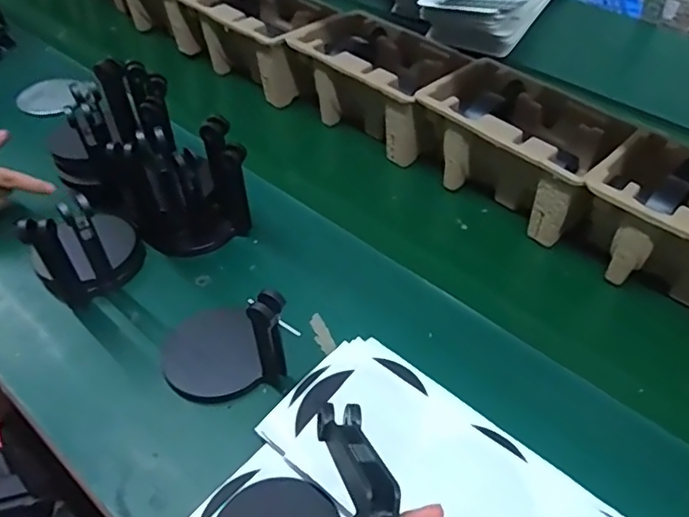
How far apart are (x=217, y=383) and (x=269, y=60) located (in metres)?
0.481

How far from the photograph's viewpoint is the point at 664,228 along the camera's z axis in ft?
1.649

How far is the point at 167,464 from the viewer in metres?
0.447

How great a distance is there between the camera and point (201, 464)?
0.442 meters

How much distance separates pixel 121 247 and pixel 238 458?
307 millimetres

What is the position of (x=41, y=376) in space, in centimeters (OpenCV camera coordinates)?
(-26.8, 10.5, 51.0)

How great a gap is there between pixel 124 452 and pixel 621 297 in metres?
0.520

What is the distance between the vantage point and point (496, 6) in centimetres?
92.8

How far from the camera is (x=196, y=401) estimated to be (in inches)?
19.36

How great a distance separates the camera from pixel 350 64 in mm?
714

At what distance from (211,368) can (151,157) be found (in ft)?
0.658

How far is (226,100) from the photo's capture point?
0.943 metres

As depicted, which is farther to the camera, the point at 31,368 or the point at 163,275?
the point at 163,275

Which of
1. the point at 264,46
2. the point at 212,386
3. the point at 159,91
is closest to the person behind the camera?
the point at 212,386

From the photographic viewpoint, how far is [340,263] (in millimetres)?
570

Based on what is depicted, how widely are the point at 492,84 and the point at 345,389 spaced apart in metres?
0.439

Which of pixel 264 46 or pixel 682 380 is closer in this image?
pixel 682 380

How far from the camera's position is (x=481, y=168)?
678 millimetres

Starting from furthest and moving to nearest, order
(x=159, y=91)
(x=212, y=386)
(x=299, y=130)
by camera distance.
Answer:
(x=299, y=130) → (x=159, y=91) → (x=212, y=386)

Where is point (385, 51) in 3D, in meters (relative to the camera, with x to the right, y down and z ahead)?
(0.057, -0.278, 0.760)

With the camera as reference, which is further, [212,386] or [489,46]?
[489,46]

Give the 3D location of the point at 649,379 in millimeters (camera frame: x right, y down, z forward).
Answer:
(340, 135, 594)
